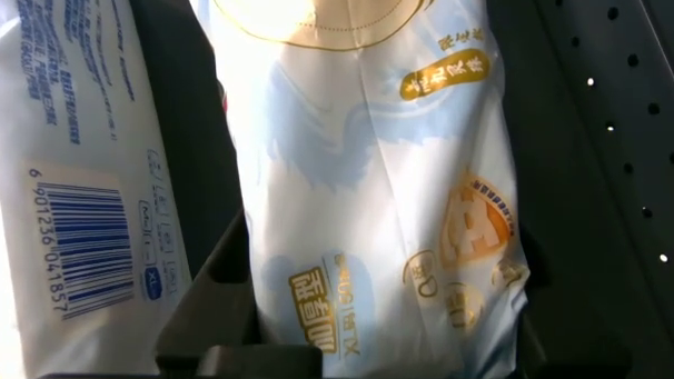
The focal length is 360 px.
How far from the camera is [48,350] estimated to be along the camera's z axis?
0.225 ft

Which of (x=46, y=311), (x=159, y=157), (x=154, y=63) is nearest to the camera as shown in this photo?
(x=46, y=311)

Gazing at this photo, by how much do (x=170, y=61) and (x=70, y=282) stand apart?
13.2cm

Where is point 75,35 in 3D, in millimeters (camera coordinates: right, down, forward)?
(-70, -41, 97)

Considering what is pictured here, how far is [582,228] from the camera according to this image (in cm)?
19.6

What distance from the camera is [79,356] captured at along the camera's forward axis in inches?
2.86

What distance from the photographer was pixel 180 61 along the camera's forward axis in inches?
6.95

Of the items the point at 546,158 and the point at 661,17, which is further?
the point at 546,158

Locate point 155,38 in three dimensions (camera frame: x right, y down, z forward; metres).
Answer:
(-0.088, -0.074, 0.177)

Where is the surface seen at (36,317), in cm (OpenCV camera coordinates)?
(-5.6, 2.4, 6.8)

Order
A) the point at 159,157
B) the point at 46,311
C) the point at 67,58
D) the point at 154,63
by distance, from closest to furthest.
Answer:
the point at 46,311 → the point at 67,58 → the point at 159,157 → the point at 154,63

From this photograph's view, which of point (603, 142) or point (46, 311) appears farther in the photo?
point (603, 142)

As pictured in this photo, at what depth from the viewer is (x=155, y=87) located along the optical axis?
175 mm

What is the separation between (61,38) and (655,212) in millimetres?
250

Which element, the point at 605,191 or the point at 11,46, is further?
the point at 605,191

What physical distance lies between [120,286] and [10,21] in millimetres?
64

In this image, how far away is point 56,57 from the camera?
0.284 ft

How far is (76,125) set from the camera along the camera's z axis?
0.09 metres

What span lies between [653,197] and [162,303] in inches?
8.79

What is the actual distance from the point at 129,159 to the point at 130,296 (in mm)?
39

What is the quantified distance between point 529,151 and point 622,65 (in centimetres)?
5.7

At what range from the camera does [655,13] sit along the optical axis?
0.16 metres

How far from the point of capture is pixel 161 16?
17.8 cm
